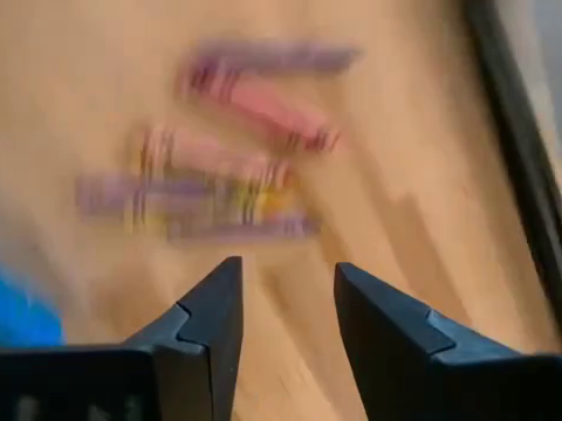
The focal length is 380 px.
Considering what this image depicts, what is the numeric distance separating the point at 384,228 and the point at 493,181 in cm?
8.4

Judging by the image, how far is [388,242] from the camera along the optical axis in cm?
25.3

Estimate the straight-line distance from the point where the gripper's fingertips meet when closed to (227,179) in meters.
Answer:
0.119

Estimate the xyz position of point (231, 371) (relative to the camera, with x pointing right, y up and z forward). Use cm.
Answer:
(-1.1, -3.5, 8.2)

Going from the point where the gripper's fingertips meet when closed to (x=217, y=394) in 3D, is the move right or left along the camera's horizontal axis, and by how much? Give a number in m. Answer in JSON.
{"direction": "left", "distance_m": 0.017}

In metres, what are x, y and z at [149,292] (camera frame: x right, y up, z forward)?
(-0.077, -0.048, 0.219)

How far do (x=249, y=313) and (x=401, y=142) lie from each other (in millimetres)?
143

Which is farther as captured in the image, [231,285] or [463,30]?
[463,30]

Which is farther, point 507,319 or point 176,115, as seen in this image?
point 507,319

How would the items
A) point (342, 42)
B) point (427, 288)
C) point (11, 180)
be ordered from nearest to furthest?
point (11, 180)
point (342, 42)
point (427, 288)

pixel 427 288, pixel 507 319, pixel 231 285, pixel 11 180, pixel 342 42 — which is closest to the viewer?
pixel 231 285

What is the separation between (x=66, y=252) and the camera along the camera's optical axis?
203 mm

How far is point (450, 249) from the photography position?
0.874 ft

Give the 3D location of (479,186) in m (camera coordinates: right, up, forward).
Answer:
(0.133, 0.016, 0.262)

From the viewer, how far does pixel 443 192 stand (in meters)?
0.256

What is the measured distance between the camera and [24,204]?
19.3cm

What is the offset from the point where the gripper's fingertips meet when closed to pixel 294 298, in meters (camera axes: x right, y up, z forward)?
(0.003, -0.038, 0.134)

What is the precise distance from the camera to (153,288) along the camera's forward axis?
219 mm

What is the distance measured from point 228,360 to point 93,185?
158 mm

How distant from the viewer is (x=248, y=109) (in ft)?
0.682

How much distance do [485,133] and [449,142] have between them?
1.07 inches

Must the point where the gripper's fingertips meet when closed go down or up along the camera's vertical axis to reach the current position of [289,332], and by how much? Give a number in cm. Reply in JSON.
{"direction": "down", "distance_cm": 6.1}

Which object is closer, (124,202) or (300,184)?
(124,202)

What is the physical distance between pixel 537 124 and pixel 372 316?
23.6 cm

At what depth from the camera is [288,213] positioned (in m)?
0.230

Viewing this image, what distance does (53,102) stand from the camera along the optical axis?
18.7cm
